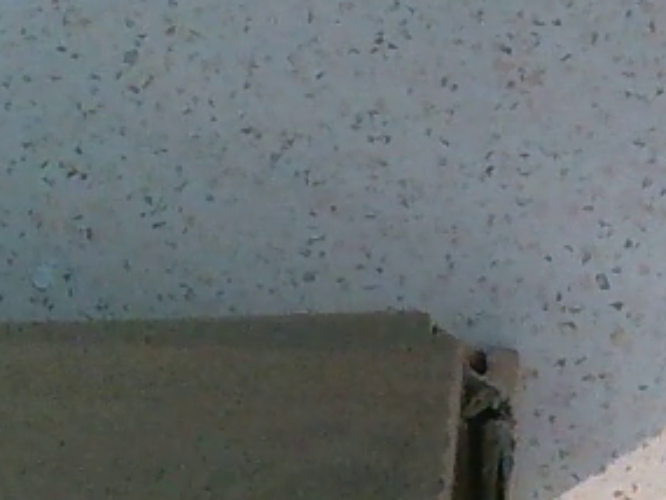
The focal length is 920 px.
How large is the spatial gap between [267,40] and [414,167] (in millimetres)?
58

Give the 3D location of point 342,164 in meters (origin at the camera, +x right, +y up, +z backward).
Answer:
(0.003, 0.024, -0.269)

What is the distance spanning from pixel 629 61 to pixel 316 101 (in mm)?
90

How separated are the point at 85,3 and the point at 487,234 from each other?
140 mm

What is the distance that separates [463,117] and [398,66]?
24mm

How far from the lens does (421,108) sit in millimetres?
265

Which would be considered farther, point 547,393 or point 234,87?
point 234,87

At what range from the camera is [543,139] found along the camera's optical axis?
0.844ft

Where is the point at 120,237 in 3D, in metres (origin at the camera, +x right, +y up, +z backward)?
(-0.063, 0.003, -0.281)

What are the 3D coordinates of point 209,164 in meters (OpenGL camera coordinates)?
(-0.036, 0.025, -0.277)

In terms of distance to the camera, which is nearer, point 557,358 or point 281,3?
point 557,358

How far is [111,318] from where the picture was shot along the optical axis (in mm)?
280

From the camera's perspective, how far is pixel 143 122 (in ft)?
0.93

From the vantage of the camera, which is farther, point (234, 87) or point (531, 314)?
point (234, 87)

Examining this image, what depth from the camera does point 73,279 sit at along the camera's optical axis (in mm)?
284

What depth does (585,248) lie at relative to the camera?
253 mm

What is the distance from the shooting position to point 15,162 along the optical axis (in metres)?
0.29

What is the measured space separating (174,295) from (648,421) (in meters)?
0.14

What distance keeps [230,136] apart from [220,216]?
2.4 centimetres

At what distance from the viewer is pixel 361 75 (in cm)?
26.9

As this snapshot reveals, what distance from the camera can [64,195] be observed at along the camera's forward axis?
286mm
